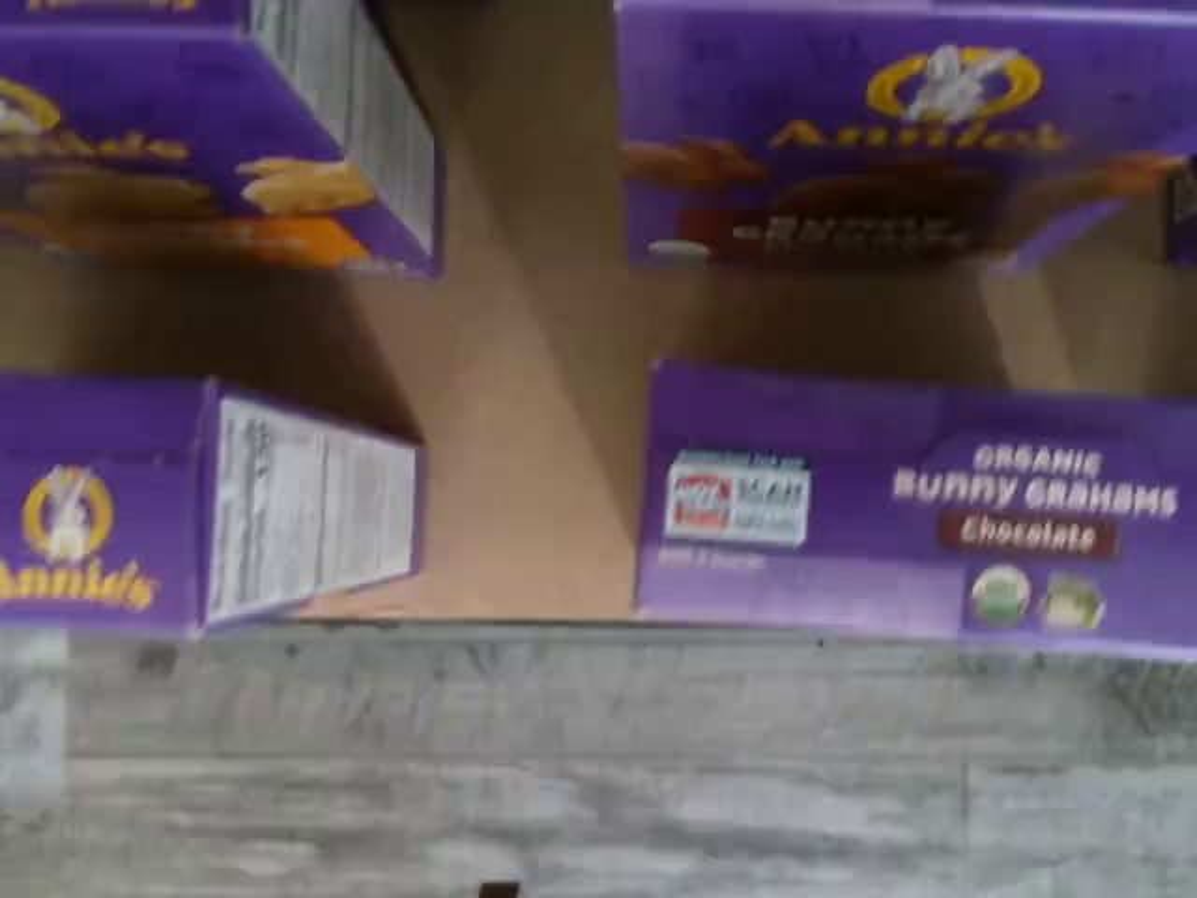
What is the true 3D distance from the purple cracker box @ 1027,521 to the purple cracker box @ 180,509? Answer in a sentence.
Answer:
It comes to 15.0 centimetres.
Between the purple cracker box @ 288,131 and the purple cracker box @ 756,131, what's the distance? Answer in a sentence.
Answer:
I'd say 10.7 centimetres.
